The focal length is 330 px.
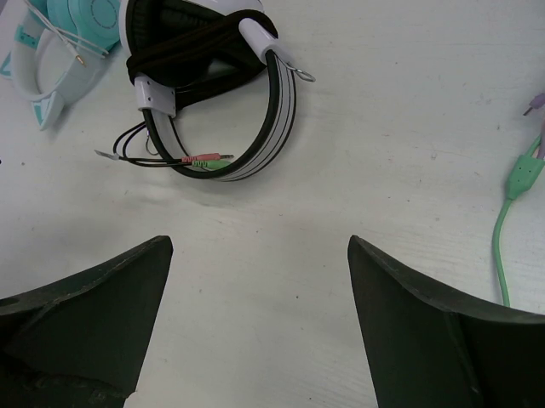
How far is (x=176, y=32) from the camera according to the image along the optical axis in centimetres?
27.4

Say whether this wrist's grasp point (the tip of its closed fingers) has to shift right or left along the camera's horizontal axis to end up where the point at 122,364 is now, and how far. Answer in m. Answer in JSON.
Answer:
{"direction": "left", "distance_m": 0.041}

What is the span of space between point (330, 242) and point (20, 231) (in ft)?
1.257

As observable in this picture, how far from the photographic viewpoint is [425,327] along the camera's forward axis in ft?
0.253

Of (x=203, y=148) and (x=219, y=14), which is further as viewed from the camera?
(x=203, y=148)

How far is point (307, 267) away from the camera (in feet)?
0.860

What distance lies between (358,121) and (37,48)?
0.495 meters

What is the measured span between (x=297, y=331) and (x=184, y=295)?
10.8 centimetres

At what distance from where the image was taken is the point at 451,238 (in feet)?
0.756

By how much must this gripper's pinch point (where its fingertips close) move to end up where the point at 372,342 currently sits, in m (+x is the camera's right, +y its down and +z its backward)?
(0.042, 0.031, 0.032)

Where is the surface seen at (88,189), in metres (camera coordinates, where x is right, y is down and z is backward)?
(-0.212, -0.022, -0.379)

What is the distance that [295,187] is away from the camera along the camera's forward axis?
28.5 centimetres

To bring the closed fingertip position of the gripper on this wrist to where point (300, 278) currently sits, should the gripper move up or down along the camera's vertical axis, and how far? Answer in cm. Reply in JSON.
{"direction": "down", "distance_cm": 3.8}

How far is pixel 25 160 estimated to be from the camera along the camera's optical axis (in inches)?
17.33

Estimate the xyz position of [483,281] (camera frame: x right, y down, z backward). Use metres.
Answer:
(0.138, 0.048, -0.217)

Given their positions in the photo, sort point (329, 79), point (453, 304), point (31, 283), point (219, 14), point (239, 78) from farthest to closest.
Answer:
point (31, 283) > point (239, 78) > point (329, 79) > point (219, 14) > point (453, 304)

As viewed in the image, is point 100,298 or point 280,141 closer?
point 100,298

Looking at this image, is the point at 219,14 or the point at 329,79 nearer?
the point at 219,14

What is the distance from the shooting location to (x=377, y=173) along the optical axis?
0.860 ft

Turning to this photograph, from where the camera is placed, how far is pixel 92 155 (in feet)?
1.290

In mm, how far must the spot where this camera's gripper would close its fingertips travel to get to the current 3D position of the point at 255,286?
133

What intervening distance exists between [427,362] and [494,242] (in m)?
0.183

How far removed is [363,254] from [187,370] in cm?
21.4

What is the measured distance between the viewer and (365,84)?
28.8 centimetres

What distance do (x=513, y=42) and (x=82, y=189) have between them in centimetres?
43.8

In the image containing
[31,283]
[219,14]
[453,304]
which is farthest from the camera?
[31,283]

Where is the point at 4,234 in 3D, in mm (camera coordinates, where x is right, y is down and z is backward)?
(-337, 32, -414)
